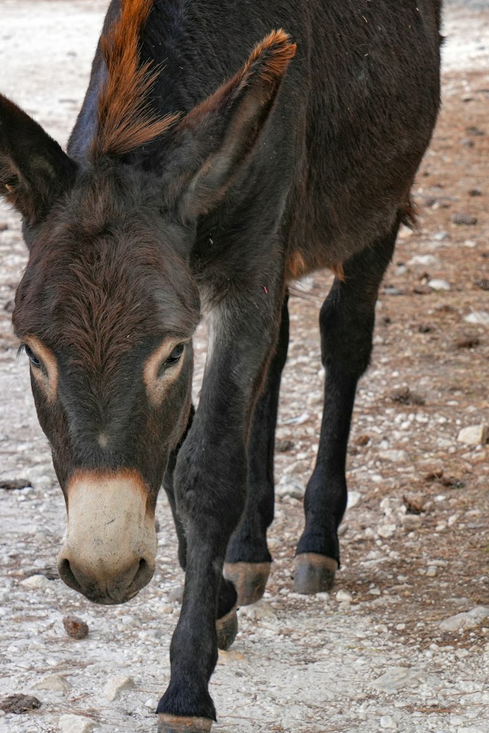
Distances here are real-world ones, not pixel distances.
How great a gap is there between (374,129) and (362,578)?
1.68 metres

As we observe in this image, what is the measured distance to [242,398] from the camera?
6617mm

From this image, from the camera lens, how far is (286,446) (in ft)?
33.5

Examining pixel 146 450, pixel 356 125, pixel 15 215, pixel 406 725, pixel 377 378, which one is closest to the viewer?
pixel 146 450

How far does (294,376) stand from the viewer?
1162 centimetres

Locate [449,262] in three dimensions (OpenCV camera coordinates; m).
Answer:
(1.29, -0.66, 14.08)

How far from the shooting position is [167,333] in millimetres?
5306

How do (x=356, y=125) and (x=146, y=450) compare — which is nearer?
(x=146, y=450)

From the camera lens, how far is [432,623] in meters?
7.59

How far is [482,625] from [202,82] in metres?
2.20

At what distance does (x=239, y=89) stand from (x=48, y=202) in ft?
2.03

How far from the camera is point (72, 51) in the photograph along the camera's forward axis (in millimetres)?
24121

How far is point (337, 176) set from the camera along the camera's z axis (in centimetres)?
786

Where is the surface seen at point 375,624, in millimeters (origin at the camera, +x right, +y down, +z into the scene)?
(452, 890, 7700)

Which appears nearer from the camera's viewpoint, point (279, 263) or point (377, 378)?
point (279, 263)

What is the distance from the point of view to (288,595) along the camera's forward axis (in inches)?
326

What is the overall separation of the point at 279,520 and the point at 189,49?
3.35 m

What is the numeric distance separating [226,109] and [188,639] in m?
1.69

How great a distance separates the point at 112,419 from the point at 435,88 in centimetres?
445

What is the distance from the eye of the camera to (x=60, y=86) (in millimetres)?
21541

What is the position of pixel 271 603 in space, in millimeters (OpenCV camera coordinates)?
(97, 865, 8160)

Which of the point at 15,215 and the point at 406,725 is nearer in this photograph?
the point at 406,725

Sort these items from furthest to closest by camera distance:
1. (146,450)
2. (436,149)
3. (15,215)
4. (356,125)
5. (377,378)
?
(436,149) > (15,215) > (377,378) > (356,125) > (146,450)
